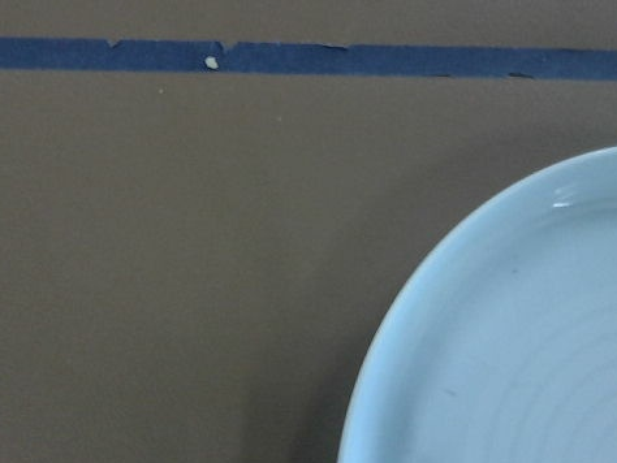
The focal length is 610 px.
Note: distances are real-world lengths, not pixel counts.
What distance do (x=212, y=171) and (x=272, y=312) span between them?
0.04 m

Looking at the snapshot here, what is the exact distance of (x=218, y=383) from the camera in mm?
163

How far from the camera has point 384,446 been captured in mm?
153

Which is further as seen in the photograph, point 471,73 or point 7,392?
point 471,73

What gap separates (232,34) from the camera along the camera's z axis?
0.578ft

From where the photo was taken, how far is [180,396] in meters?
0.16

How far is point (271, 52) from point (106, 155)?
0.184 ft

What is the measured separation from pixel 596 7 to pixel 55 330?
187mm

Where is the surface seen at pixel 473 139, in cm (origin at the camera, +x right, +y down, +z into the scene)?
(4.9, -2.7, 17.8)

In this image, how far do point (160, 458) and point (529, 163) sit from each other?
132mm

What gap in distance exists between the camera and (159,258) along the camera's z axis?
16.6cm

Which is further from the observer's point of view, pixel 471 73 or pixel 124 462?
pixel 471 73

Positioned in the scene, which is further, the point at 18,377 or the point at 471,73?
the point at 471,73

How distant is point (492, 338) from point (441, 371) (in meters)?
0.02

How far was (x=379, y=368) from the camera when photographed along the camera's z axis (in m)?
0.15

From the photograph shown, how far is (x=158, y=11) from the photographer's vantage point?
17.6 cm

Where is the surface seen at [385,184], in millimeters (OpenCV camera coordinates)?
(22, -14, 174)

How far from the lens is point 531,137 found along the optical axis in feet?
0.59

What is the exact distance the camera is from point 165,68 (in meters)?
0.17

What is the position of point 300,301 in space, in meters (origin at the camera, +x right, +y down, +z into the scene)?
(-0.002, 0.019, 0.168)

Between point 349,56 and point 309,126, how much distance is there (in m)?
0.03
